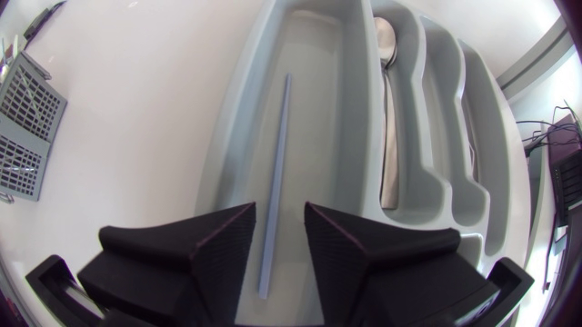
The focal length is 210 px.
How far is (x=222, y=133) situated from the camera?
0.10 meters

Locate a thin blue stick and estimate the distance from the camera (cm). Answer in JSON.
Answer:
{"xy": [277, 155], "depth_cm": 15.2}

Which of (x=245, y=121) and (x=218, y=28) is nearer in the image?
(x=245, y=121)

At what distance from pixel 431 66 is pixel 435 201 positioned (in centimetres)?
18.8

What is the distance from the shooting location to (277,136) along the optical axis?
156mm

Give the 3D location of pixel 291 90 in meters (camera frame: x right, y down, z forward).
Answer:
(0.007, -0.053, 0.170)

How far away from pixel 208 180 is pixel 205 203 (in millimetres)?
11

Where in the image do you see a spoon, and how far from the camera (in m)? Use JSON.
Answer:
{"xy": [389, 108], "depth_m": 0.166}

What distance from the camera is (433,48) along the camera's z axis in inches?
7.26

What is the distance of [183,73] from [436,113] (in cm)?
26.1

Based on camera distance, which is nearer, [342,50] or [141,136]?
[141,136]

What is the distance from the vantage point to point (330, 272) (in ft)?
0.22

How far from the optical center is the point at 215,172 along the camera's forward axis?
0.319 ft

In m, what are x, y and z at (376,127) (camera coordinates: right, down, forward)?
(0.053, -0.015, 0.109)

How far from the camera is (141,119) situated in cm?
15.2

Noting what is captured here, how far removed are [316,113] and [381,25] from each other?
133 millimetres

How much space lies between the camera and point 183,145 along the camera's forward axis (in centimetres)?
14.9

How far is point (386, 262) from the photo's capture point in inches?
1.51

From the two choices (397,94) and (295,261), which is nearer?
(295,261)
